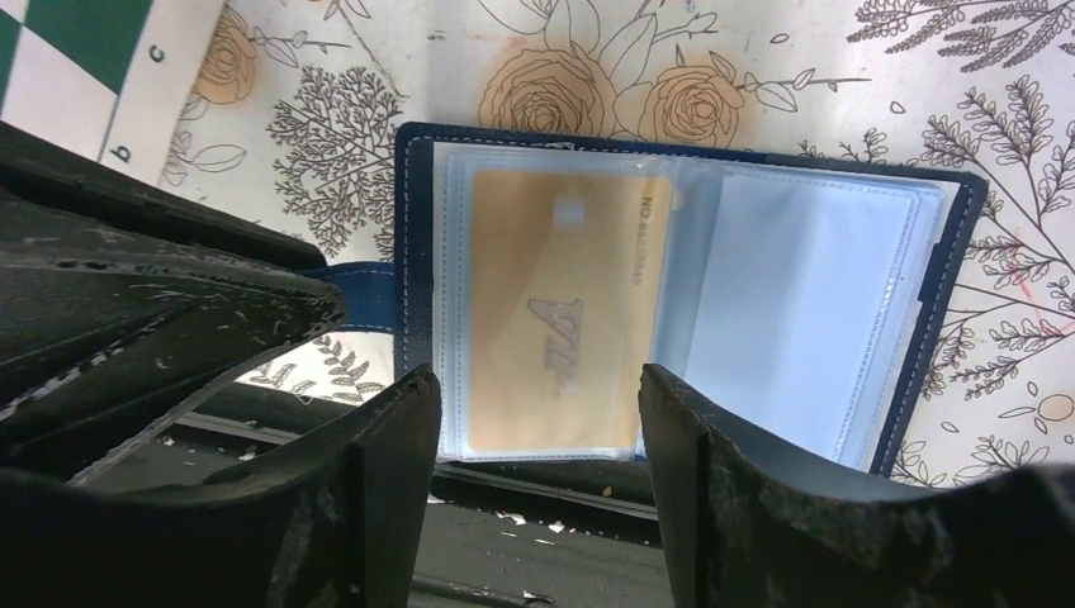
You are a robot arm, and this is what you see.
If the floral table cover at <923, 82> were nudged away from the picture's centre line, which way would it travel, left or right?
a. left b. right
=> b
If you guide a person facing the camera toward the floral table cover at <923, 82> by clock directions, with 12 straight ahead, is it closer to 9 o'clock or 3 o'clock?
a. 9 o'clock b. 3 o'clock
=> a
